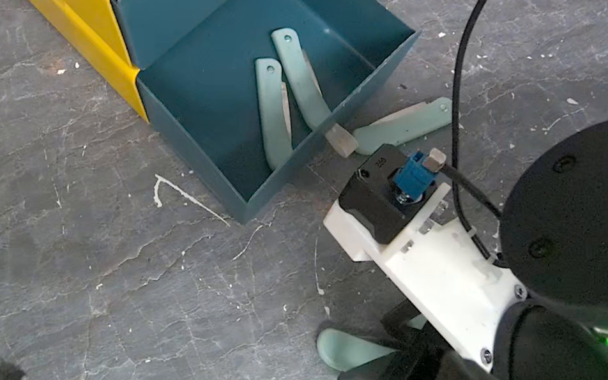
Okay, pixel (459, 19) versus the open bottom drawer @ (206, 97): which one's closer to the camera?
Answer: That would be the open bottom drawer @ (206, 97).
